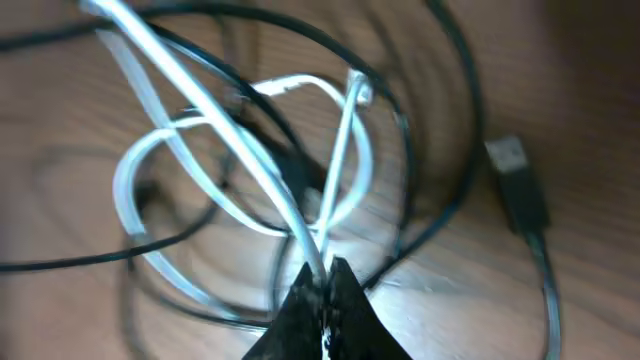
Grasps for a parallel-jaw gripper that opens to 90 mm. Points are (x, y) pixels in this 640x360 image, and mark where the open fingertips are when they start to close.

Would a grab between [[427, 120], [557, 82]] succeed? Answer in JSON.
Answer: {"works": false, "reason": "misses"}

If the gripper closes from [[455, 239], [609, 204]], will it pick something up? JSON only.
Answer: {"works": true}

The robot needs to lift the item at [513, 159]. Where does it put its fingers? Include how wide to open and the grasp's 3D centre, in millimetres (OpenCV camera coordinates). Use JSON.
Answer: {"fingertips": [[481, 212], [566, 196]], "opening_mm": 32, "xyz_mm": [86, 11, 134]}

